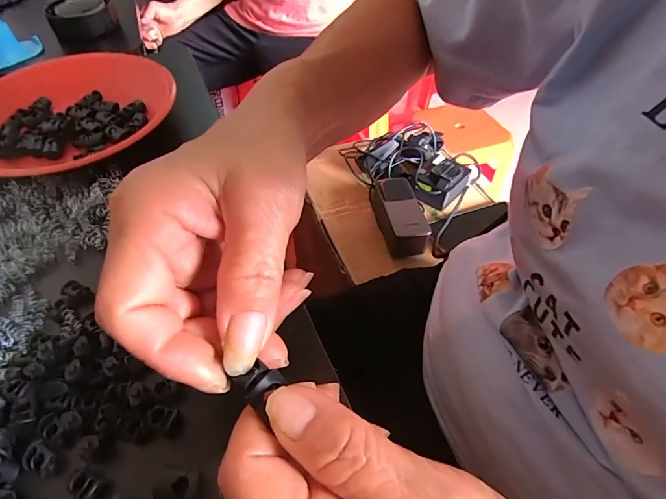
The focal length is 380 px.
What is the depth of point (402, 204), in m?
0.577
